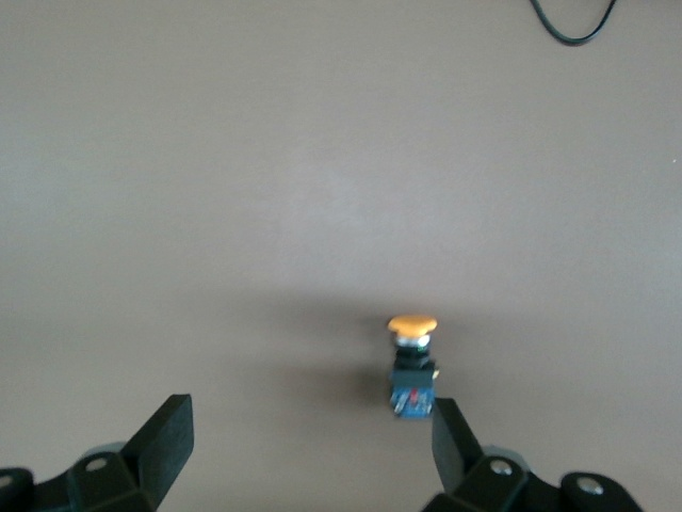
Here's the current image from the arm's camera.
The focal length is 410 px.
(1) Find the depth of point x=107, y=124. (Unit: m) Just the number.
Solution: 0.376
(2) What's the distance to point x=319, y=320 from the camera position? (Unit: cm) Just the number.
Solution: 36.6
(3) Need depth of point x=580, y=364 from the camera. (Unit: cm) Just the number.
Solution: 35.1
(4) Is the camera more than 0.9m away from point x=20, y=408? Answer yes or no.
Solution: no
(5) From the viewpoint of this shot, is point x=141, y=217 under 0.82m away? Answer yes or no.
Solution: yes
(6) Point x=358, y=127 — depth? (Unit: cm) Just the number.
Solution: 36.1
